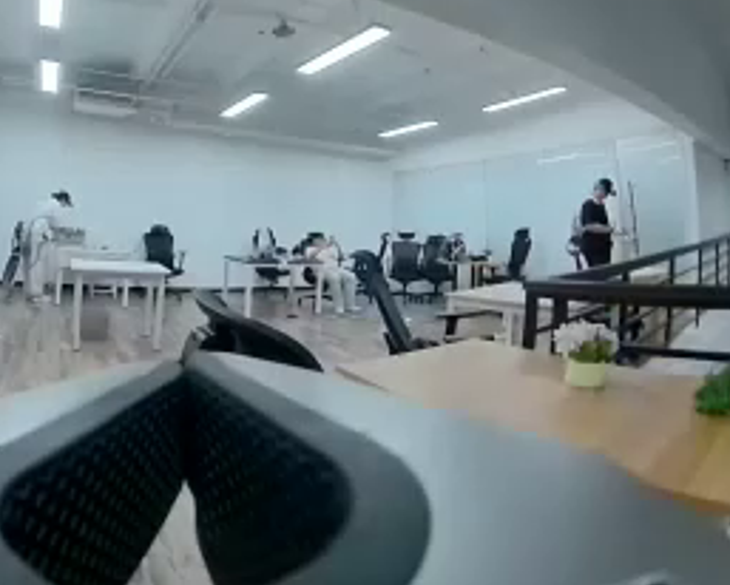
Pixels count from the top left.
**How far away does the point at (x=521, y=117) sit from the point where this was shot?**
588.6 centimetres from the camera.

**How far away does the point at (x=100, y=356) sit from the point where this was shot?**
312.9 centimetres from the camera.

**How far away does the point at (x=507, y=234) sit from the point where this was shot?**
608.7 centimetres from the camera.

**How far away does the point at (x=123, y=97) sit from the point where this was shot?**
452.0 centimetres from the camera.

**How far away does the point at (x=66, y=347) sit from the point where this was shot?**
309.8 centimetres from the camera.

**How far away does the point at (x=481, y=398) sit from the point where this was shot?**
136.4 centimetres from the camera.

